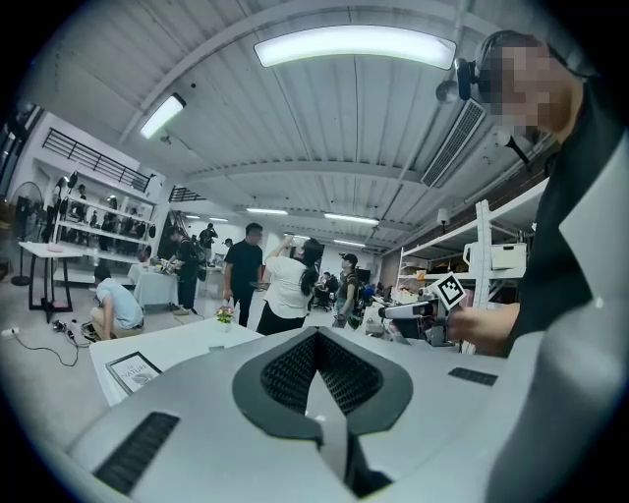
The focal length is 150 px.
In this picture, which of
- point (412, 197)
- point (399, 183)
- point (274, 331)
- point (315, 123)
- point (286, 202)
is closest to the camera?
point (274, 331)

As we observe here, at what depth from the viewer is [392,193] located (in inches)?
102.56

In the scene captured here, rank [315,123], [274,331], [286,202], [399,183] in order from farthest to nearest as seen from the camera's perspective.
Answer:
[286,202] > [399,183] > [315,123] > [274,331]

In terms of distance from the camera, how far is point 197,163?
2516 mm

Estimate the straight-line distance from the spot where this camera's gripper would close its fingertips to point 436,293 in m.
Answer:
0.306

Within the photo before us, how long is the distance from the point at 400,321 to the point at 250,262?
6.251 feet

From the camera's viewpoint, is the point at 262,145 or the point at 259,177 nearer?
the point at 262,145

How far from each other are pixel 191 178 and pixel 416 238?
239.71 inches

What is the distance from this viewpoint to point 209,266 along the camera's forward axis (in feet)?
10.784

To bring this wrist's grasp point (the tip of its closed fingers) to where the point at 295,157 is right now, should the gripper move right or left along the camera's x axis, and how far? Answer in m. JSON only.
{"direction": "left", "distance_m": 0.323}

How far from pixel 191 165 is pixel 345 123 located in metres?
3.494

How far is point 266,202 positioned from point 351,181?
2.760 m

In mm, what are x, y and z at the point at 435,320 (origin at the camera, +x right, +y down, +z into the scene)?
(270, 152, 258)

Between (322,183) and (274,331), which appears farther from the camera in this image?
(322,183)

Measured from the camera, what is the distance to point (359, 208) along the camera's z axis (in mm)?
3585

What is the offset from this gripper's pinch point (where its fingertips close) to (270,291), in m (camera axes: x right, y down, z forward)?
(-0.393, 0.290, 1.151)

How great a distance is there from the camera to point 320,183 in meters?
2.846

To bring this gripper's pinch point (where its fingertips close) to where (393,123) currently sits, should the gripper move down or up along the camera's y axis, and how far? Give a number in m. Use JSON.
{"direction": "up", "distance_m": 1.519}

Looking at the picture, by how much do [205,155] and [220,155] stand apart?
36.9 cm

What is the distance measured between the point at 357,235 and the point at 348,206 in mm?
1084

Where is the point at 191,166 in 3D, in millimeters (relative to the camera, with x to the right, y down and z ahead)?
(-2927, -2053, 2627)

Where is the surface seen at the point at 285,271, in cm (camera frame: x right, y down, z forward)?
(-23.5, 15.6, 118.8)

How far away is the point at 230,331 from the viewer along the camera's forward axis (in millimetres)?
760

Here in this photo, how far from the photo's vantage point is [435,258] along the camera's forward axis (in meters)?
2.391

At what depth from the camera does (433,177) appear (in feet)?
4.888

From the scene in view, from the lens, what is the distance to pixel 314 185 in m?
2.965

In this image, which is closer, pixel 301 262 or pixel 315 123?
pixel 301 262
